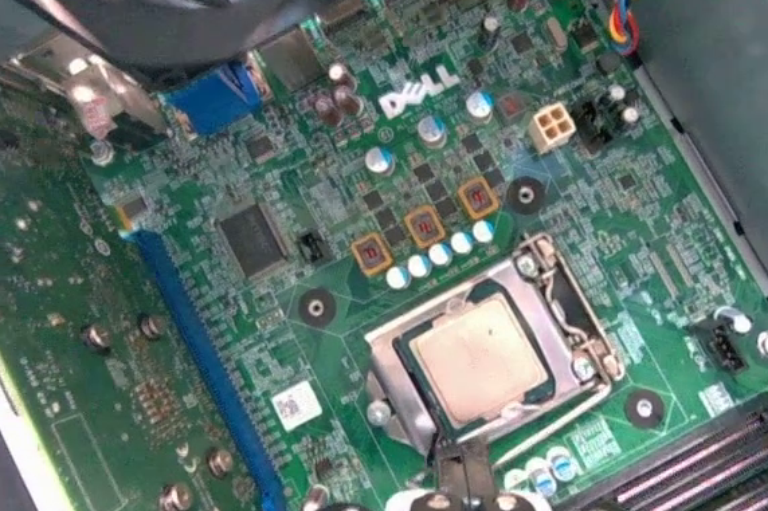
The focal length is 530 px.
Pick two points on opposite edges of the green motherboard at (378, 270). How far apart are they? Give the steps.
Physical size: about 18.5 cm
Opposite edges: (9, 379), (694, 178)
Size in pixels = sqrt((694 - 9)^2 + (379 - 178)^2) = 714 px
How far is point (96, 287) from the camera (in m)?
0.133
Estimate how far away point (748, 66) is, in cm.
13.6
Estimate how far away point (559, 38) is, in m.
0.171
